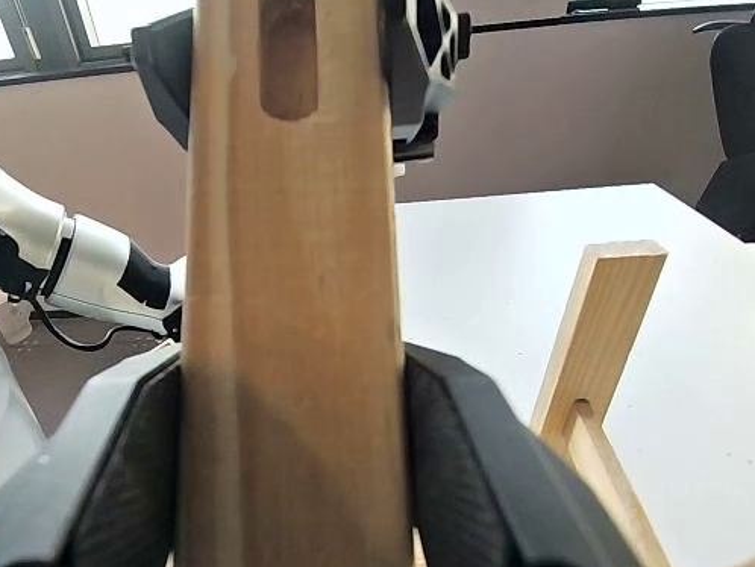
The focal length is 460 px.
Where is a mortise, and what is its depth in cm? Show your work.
Pixel: (285, 70)
Edges: (260, 48), (316, 47)
Size in pixels = sqrt((316 - 260)^2 + (48 - 47)^2) = 56 px
True size: about 1.2 cm
Depth = focal length * true size / size in pixels = 460 * 1.2 / 56 = 9.9 cm
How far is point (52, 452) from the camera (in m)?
0.06
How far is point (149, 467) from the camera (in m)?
0.07
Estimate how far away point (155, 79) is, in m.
0.13
